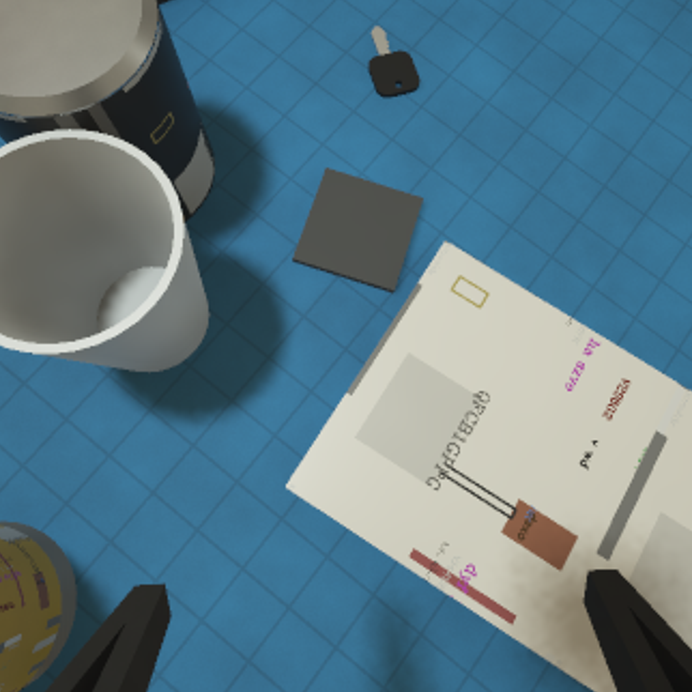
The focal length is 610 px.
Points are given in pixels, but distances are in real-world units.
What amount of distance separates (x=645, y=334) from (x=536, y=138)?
118 mm

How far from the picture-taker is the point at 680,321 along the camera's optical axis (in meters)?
0.296

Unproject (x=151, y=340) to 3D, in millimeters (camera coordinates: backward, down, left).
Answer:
(-220, -3, 68)

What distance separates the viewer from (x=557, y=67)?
1.069 ft

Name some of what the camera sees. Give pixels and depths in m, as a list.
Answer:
- can (69, 50): 0.197 m
- key (392, 69): 0.320 m
- book (551, 473): 0.265 m
- cup (71, 254): 0.257 m
- tile (357, 231): 0.298 m

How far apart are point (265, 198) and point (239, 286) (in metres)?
0.048

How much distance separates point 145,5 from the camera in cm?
20.2

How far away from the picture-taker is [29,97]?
193 mm

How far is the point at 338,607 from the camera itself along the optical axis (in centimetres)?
26.7

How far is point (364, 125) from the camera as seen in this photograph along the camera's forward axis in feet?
1.036

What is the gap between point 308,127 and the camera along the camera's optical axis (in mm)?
315

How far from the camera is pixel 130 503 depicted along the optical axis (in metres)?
0.275

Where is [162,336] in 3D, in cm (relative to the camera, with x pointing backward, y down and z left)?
(-22.6, -0.4, 6.6)
